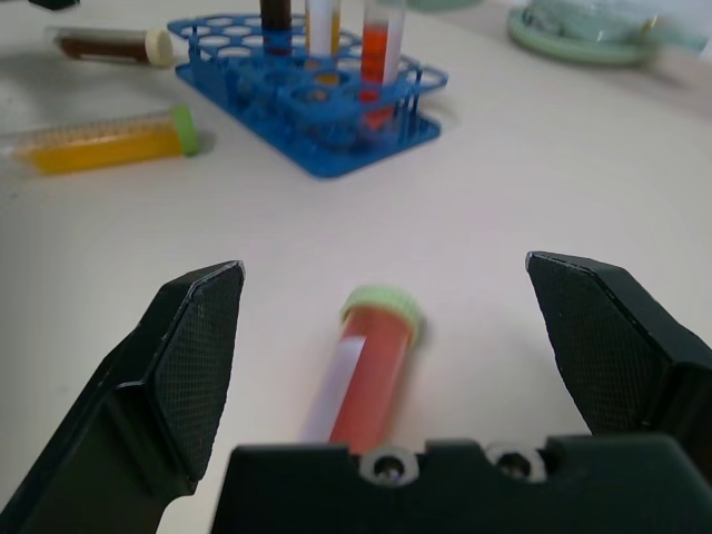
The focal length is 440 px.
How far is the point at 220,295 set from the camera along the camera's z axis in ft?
0.290

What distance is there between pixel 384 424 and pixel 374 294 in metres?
0.057

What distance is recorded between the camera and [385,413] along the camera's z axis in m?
0.170

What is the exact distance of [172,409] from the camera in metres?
0.065

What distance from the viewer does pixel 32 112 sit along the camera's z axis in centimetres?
36.0

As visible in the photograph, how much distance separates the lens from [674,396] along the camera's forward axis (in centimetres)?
6.1

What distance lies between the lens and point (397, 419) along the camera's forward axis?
0.603 ft

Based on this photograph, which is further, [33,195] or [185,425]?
[33,195]

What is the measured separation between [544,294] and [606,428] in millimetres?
32

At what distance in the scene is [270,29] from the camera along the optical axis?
1.271 ft

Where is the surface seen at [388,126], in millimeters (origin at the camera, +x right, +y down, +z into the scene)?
(30, -110, 346)

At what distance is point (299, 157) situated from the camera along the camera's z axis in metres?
0.319

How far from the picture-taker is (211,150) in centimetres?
33.3

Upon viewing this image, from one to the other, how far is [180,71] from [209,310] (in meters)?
0.417

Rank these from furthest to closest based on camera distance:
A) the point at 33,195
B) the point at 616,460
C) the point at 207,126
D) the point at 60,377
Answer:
the point at 207,126
the point at 33,195
the point at 60,377
the point at 616,460

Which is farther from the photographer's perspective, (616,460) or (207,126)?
(207,126)

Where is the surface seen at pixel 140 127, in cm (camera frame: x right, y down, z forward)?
(-14.3, -9.4, 29.8)

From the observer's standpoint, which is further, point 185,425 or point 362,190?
point 362,190

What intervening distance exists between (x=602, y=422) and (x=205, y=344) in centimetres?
7.0

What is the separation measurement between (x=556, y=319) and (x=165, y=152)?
302mm

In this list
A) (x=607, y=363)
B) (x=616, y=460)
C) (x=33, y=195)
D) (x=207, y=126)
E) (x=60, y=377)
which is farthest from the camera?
(x=207, y=126)

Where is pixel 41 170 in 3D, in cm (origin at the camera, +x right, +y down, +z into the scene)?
(-20.8, -6.4, 29.3)

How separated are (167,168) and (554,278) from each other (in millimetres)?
289
